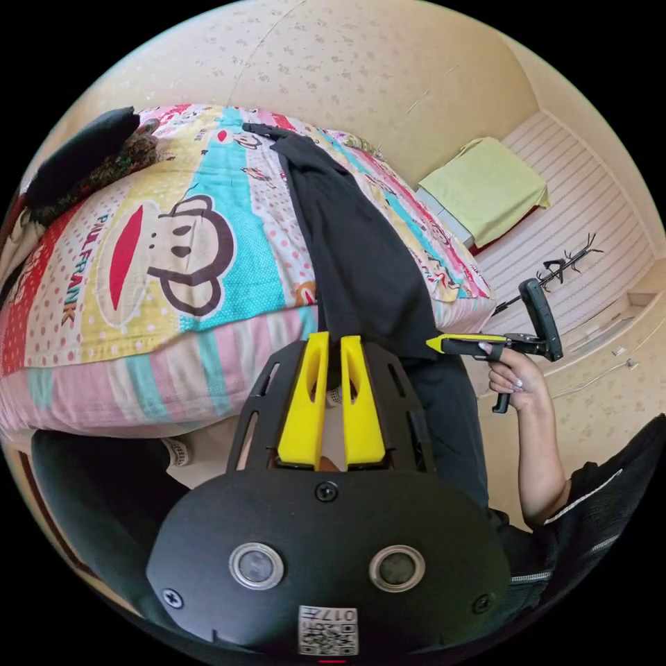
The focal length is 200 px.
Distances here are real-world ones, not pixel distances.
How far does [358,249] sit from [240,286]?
0.239 metres

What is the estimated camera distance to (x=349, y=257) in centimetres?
33.3

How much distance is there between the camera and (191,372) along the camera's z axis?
6.74 inches

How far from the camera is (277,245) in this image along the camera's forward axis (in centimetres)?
24.5

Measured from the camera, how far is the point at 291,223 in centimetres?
31.5

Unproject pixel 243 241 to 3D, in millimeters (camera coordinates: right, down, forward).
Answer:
(-124, -133, 229)

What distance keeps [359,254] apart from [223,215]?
24.5 cm

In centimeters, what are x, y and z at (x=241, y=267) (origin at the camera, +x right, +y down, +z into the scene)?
(-11.5, -8.9, 21.6)

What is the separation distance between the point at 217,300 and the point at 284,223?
7.75 inches

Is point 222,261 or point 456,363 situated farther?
point 456,363

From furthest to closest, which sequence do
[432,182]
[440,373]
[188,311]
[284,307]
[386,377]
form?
1. [432,182]
2. [440,373]
3. [284,307]
4. [188,311]
5. [386,377]

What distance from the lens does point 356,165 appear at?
807 mm

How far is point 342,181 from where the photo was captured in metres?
0.443

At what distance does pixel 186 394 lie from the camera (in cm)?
17.0

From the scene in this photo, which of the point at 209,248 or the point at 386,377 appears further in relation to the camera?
the point at 209,248

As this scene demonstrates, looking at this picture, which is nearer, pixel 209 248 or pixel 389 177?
pixel 209 248

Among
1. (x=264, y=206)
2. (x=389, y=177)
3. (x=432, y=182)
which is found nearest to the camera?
(x=264, y=206)

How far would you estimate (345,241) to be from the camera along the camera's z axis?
1.144 ft

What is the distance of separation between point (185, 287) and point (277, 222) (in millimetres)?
190

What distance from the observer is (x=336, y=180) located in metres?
0.441

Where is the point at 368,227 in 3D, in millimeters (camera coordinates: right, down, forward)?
(76, -256, 400)

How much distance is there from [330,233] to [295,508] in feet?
1.279

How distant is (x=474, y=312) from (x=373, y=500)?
2.871 feet
